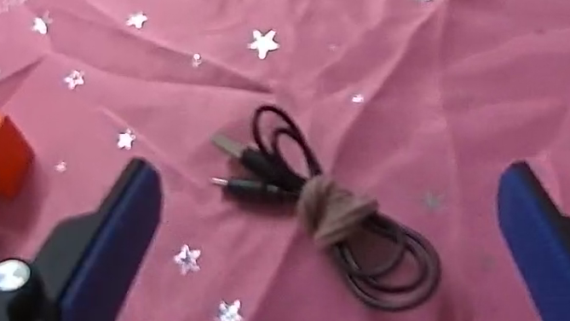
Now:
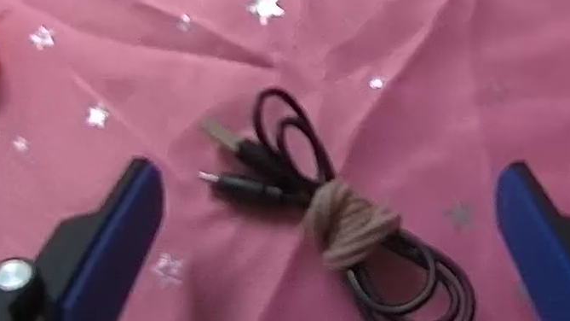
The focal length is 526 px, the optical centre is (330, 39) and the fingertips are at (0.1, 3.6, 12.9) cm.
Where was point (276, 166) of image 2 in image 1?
[272, 167]
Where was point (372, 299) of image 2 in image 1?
[353, 268]
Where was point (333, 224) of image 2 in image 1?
[320, 210]
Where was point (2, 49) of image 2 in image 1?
[39, 92]
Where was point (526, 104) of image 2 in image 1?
[490, 108]
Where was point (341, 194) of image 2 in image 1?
[325, 185]
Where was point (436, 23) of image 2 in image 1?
[410, 46]
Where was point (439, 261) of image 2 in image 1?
[407, 235]
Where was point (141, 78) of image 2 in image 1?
[160, 107]
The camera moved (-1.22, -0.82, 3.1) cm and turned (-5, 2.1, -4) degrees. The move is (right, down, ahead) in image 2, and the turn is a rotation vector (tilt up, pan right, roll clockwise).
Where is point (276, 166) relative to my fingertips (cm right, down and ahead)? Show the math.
Same point in image 1: (272, 167)
Lens distortion: small
Corrected for the turn = (272, 167) rotated by (5, -2.1, 4) degrees = (246, 115)
Shift in y = 115 − 166 = -51 px
Pixels from centre = 115 − 39 = 76 px
Depth = (focal length × move down − pixels from centre × move ahead) ÷ shift = (526 × (-0.82) − 76 × 3.1) ÷ (-51) = (-431.32 − 235.6) ÷ (-51) = -666.92 ÷ (-51) = 13.1 cm
Right of the camera = (x − centre x) × depth ÷ focal length = (276 − 330) × 13.1 ÷ 526 = -1.3 cm
Down from the camera = (y − centre y) × depth ÷ focal length = (166 − 39) × 13.1 ÷ 526 = 3.2 cm
Offset = (right, down, depth) − fingertips = (-1.3, 3.2, 13.1) − (0.1, 3.6, 12.9) = (-1.4, -0.4, 0.2) cm
If I closed now, would that point be between the fingertips? yes
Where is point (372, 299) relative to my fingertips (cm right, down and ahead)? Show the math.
Same point in image 1: (353, 268)
Lens distortion: noticeable, but triangulation still works here
Corrected for the turn = (353, 268) rotated by (5, -2.1, 4) degrees = (319, 216)
Shift in y = 216 − 299 = -83 px
Pixels from centre = 216 − 39 = 177 px
Depth = (focal length × move down − pixels from centre × move ahead) ÷ shift = (526 × (-0.82) − 177 × 3.1) ÷ (-83) = (-431.32 − 548.7) ÷ (-83) = -980.02 ÷ (-83) = 11.8 cm
Right of the camera ≈ 1.0 cm
Down from the camera ≈ 6.4 cm
Offset = (right, down, depth) − fingertips = (1.0, 6.4, 11.8) − (0.1, 3.6, 12.9) = (0.9, 2.8, -1.1) cm
If I closed now, would that point be between the fingertips? no
